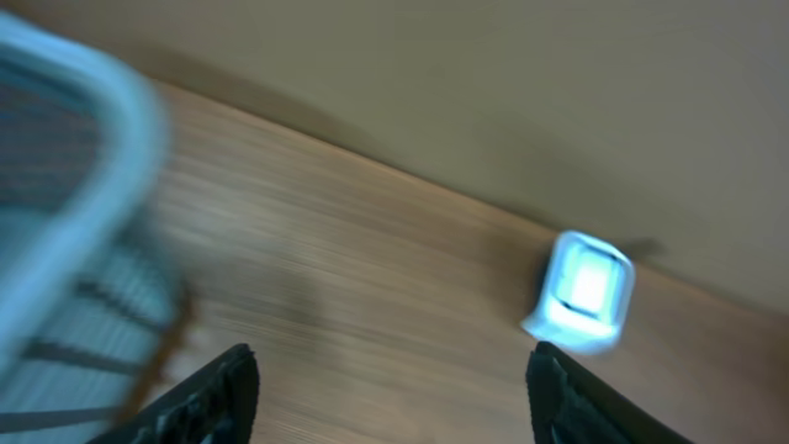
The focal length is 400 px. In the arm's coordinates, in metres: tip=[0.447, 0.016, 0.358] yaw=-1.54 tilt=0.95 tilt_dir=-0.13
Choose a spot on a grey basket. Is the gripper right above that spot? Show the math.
Grey basket: pixel (80, 308)
Where the gripper would land: (317, 412)
Error right in the image ≈ -0.147 m
Error up in the image ≈ 0.045 m
Image right, in the arm's axes = (cos(yaw), sin(yaw)) = (cos(-1.54), sin(-1.54)) = (0.031, -1.000)
Image up, in the arm's axes = (-sin(yaw), cos(yaw)) = (1.000, 0.031)
Move = error right × image right + error up × image up = -0.147 × (0.031, -1.000) + 0.045 × (1.000, 0.031) = (0.040, 0.148) m
Target = tip + move = (0.447, 0.016) + (0.040, 0.148) = (0.487, 0.164) m
Distance to move = √(0.040² + 0.148²) = 0.153 m
Lined up (within 0.02 m)? 0.153 ≥ 0.02, so no
